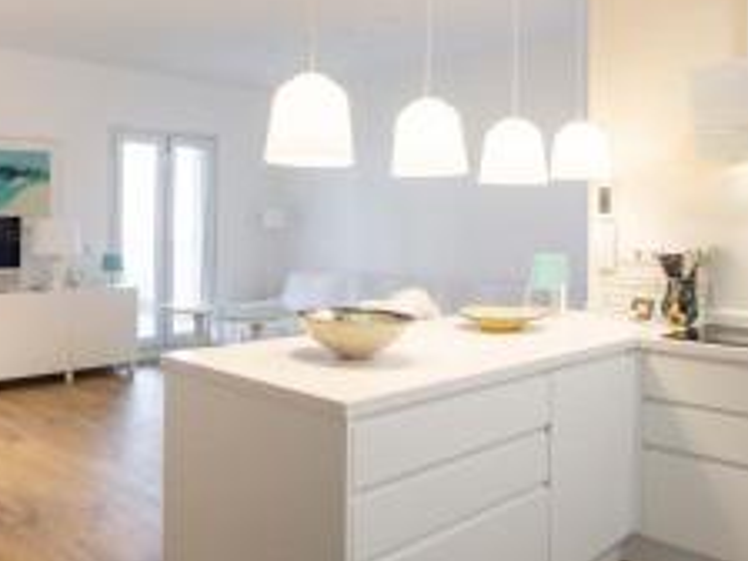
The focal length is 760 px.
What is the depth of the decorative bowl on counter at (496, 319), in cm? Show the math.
Edge pixels: (460, 315), (542, 317)
Real size ≈ 30.3 cm
Size in pixels = √((542 - 460)² + (317 - 315)²) = 82 px
Distance = focal length · real size / size in pixels = 760 · 30.3 / 82 = 280.8 cm
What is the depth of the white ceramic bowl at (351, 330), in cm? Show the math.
Edge pixels: (302, 318), (413, 318)
Real size ≈ 30.8 cm
Size in pixels = 413 - 302 = 111 px
Distance = focal length · real size / size in pixels = 760 · 30.8 / 111 = 210.9 cm
